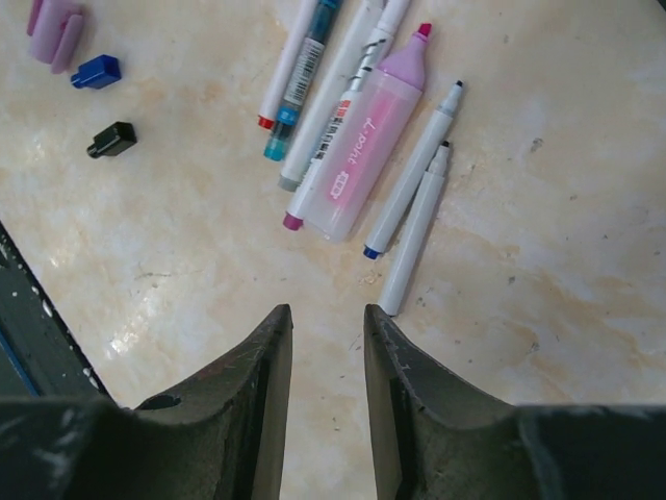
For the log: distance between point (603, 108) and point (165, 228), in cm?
23.4 centimetres
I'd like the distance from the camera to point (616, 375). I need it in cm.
17.6 centimetres
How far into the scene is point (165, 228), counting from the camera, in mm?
275 millimetres
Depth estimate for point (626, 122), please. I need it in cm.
16.6 centimetres
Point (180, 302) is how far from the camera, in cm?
27.7 centimetres
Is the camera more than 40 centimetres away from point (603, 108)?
no
